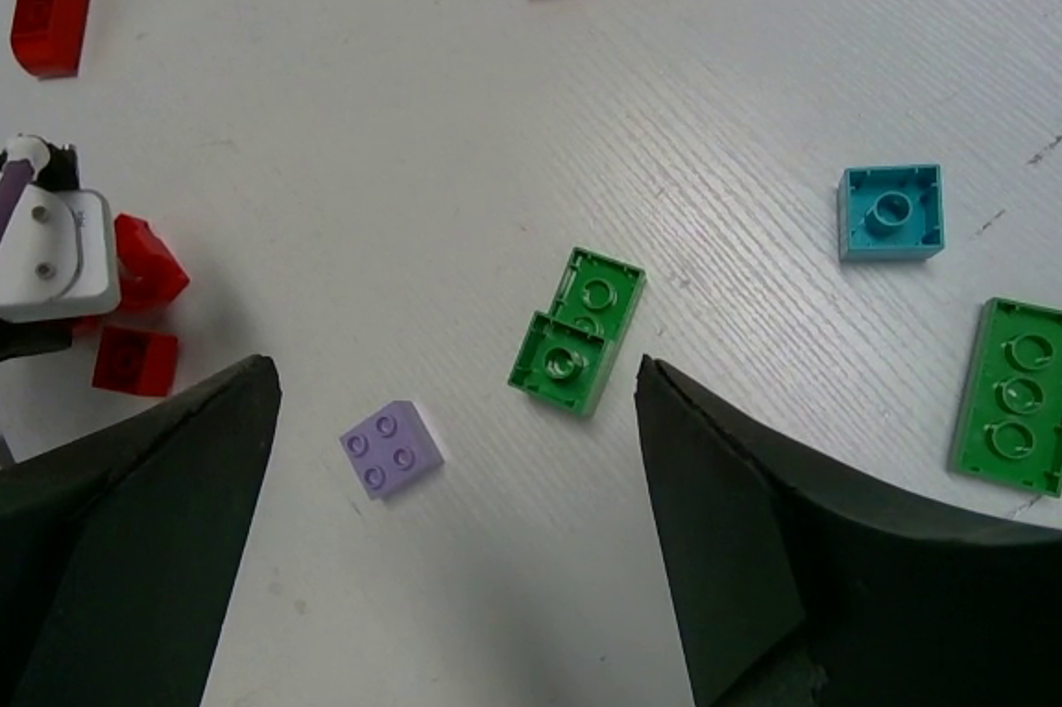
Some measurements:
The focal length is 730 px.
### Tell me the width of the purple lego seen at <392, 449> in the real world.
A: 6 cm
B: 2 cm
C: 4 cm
C: 4 cm

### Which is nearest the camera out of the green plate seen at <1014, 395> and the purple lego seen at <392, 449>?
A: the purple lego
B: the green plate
B: the green plate

